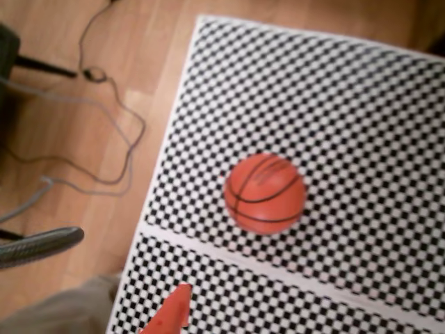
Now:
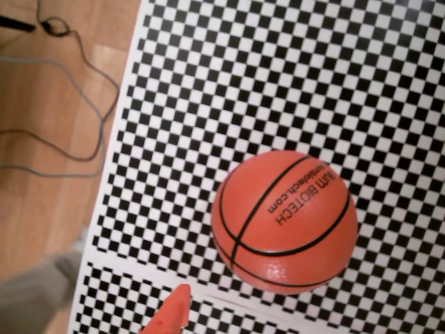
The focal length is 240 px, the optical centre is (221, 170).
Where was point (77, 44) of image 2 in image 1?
[112, 88]
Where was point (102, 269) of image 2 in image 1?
[149, 237]
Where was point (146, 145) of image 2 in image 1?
[182, 156]
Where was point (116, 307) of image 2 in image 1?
[157, 265]
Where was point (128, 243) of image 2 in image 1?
[168, 219]
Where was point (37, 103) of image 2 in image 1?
[75, 135]
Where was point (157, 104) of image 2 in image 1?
[190, 130]
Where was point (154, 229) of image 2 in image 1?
[185, 210]
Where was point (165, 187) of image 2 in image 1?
[193, 182]
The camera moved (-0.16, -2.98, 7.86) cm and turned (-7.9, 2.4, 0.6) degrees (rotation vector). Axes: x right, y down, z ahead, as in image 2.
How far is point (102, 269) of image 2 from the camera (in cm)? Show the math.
Match in image 1: (149, 237)
Lens distortion: small
Corrected for the turn = (149, 237) rotated by (7.9, -2.4, -0.6) degrees = (141, 204)
Disparity in y = 204 - 269 = -65 px
Pixels from centre = 204 - 170 = 34 px
Depth = (focal length * move down - pixels from centre * move ahead) / disparity = (240 * (-2.98) - 34 * 7.86) / (-65) = (-715.2 - 267.24) / (-65) = -982.44 / (-65) = 15.1 cm
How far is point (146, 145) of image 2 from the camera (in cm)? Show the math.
Match in image 1: (182, 156)
Lens distortion: small
Corrected for the turn = (182, 156) rotated by (7.9, -2.4, -0.6) degrees = (170, 123)
Disparity in x = 170 - 146 = 24 px
Pixels from centre = 170 - 221 = -51 px
Depth = (focal length * move right - pixels from centre * move ahead) / disparity = (240 * (-0.16) - (-51) * 7.86) / 24 = (-38.4 - (-400.86)) / 24 = 362.46 / 24 = 15.1 cm
